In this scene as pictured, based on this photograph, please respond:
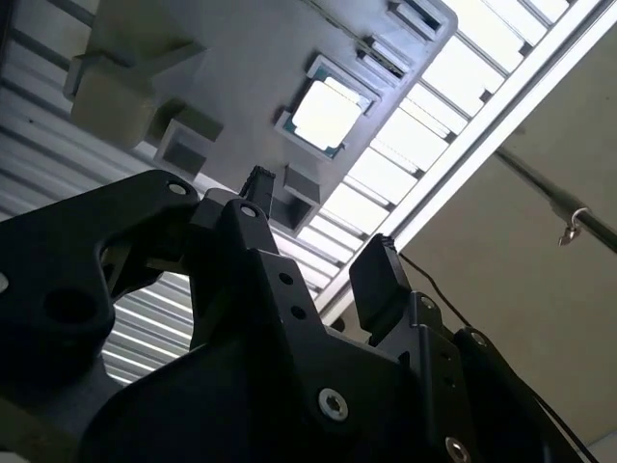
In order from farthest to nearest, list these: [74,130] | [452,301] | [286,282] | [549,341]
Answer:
1. [549,341]
2. [452,301]
3. [74,130]
4. [286,282]

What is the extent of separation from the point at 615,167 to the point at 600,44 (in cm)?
40.7

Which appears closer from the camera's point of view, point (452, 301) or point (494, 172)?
point (494, 172)

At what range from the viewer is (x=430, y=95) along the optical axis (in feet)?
0.986

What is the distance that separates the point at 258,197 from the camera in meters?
0.136

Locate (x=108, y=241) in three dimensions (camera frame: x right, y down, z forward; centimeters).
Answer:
(-4.1, 0.2, 7.8)

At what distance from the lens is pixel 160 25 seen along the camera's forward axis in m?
0.268

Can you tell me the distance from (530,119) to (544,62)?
0.983 m

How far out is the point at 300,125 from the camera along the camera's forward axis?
29.1 cm

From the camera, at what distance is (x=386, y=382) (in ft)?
0.258

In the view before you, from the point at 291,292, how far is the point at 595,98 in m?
1.373

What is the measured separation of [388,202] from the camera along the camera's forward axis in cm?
35.3

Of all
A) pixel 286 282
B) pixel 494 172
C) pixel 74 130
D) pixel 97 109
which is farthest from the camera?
pixel 494 172

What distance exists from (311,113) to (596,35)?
0.706ft

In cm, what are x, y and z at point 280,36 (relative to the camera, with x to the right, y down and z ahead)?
(-2.0, -13.9, 27.1)

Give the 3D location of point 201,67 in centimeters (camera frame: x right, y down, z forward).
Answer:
(-7.9, -12.2, 28.2)

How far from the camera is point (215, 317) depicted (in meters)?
0.092

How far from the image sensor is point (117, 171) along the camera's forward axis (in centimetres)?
33.2

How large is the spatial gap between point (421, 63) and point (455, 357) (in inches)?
9.69

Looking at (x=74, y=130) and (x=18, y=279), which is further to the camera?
(x=74, y=130)

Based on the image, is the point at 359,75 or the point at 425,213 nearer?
the point at 359,75

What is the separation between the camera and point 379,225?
36.5cm
